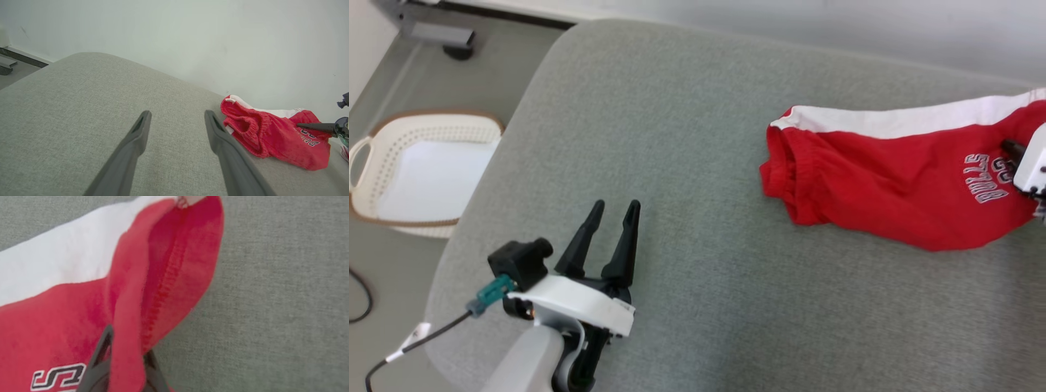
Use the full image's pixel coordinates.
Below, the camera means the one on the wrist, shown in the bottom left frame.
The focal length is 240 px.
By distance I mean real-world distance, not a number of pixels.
Between the spot at 257,226 and the spot at 248,309, the distance is 2.1 inches.
In the depth comparison of the spot at 216,383 and the spot at 257,226, the closer one is the spot at 216,383.
The range from the camera to the spot at 202,382 is 5.1 inches.
Taking depth into account, the spot at 213,354 and the spot at 330,286 are 2.8 inches apart.
The distance from the spot at 202,382 to the spot at 216,383 is 0.3 inches.
